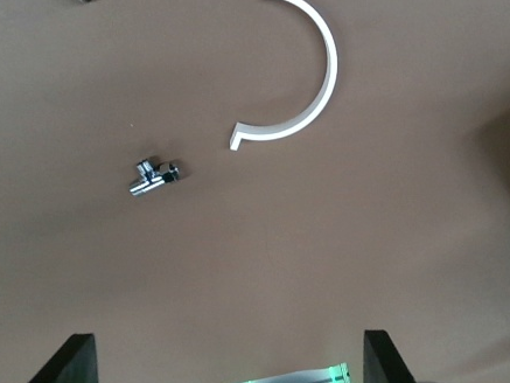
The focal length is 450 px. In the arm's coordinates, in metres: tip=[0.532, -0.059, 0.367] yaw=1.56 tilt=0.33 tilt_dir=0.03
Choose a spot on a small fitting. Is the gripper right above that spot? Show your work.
Small fitting: at (153, 176)
Spot straight below the gripper: (246, 90)
Gap right in the image ≈ -0.111 m
Gap up in the image ≈ -0.095 m
Image right, in the arm's axes = (cos(yaw), sin(yaw)) = (cos(1.56), sin(1.56)) = (0.011, 1.000)
Image up, in the arm's axes = (-sin(yaw), cos(yaw)) = (-1.000, 0.011)
Move = gap right × image right + gap up × image up = -0.111 × (0.011, 1.000) + (-0.095) × (-1.000, 0.011) = (0.094, -0.112) m
Goal = tip + move = (0.532, -0.059) + (0.094, -0.112) = (0.626, -0.171) m
Distance to move = √(0.094² + (-0.112)²) = 0.146 m
Lined up (within 0.02 m)? 0.146 ≥ 0.02, so no
